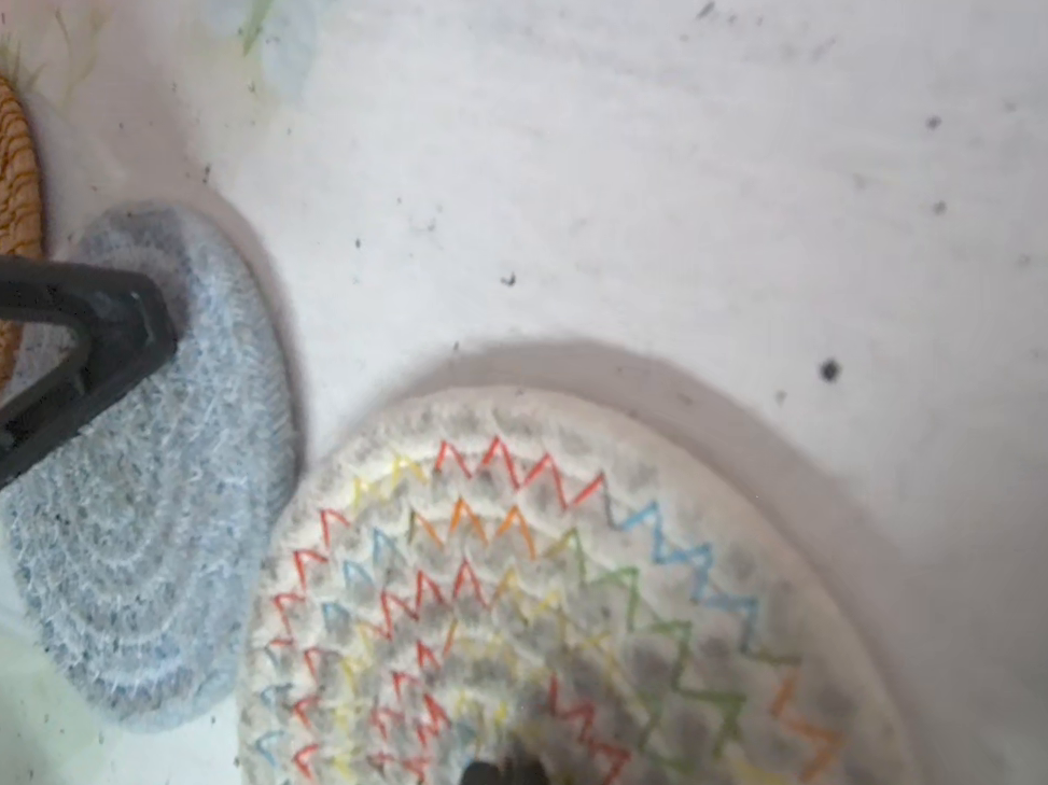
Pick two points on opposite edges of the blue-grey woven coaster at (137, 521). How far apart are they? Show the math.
Actual span ≈ 10.1 cm
Edges: (90, 701), (218, 231)
Span in pixels = √((218 − 90)² + (701 − 231)²) = 487 px
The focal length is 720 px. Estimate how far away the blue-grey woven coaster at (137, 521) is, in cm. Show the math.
Depth = focal length × actual span ÷ span in pixels = 720 × 10.1 ÷ 487 = 14.9 cm
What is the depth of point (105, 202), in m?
0.17
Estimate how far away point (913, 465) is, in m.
0.08
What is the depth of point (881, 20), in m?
0.08
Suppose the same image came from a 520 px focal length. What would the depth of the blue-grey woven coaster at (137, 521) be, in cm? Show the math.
Depth = focal length × actual span ÷ span in pixels = 520 × 10.1 ÷ 487 = 10.8 cm
